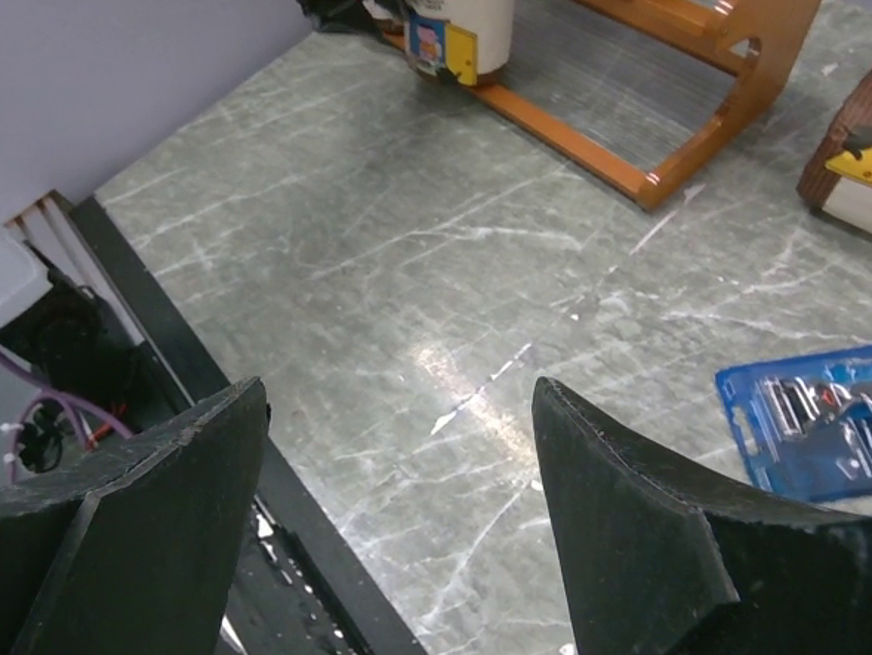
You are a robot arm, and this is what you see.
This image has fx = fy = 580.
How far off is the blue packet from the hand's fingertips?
About 374 mm
